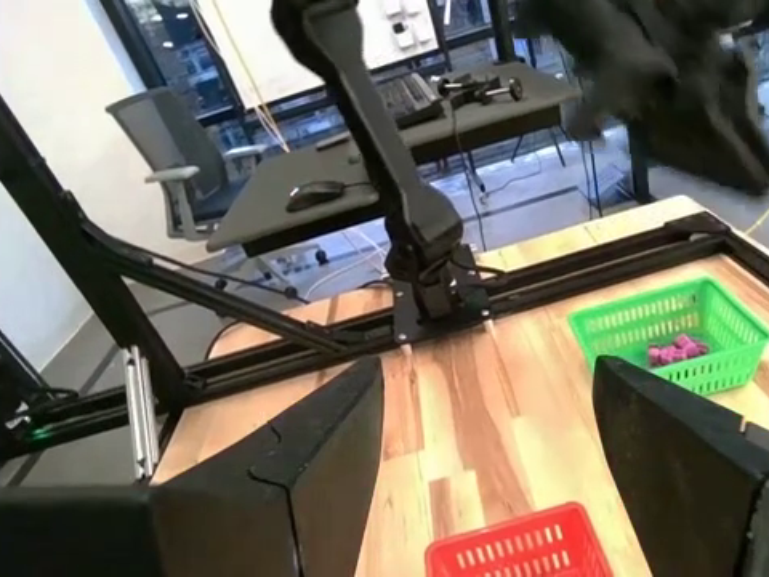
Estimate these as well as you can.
Where along the depth axis is the red basket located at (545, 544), counting from the camera?
(A) 35.4 cm
(B) 17.2 cm
Answer: A
How much do the fingers need to go left or right to get in line with the red basket?
(A) left by 5.6 cm
(B) right by 5.6 cm
Answer: B
Determine, in the wrist camera frame, whether the TCP must shift up or down to point straight at the red basket.
(A) up
(B) down
Answer: B
